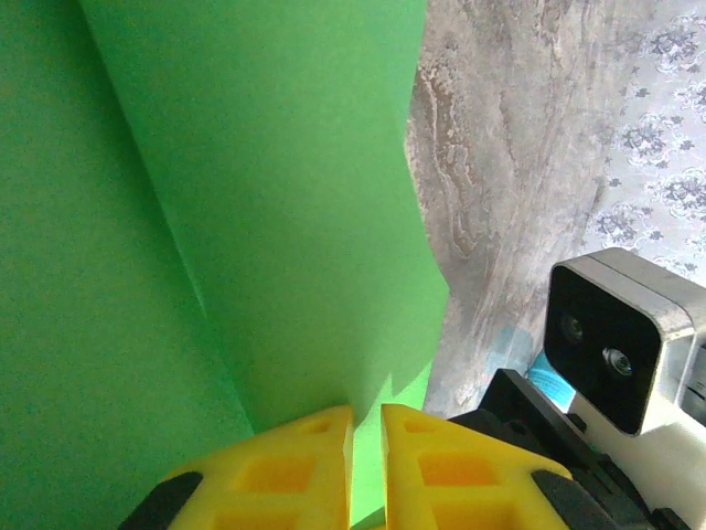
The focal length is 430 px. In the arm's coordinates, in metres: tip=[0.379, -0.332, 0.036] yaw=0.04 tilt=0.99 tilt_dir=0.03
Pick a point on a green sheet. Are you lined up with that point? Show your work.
Green sheet: at (263, 109)
Where the gripper would land if it went straight down: (354, 423)
Gap right in the image ≈ -0.009 m
Gap up in the image ≈ 0.065 m
Image right, in the arm's axes = (cos(yaw), sin(yaw)) = (cos(0.04), sin(0.04)) = (0.999, 0.040)
Image up, in the arm's axes = (-sin(yaw), cos(yaw)) = (-0.040, 0.999)
Move = gap right × image right + gap up × image up = -0.009 × (0.999, 0.040) + 0.065 × (-0.040, 0.999) = (-0.012, 0.065) m
Goal = tip + move = (0.379, -0.332) + (-0.012, 0.065) = (0.367, -0.267) m
Length of the move = √((-0.012)² + 0.065²) = 0.066 m
Lined up (within 0.02 m)? 0.066 ≥ 0.02, so no
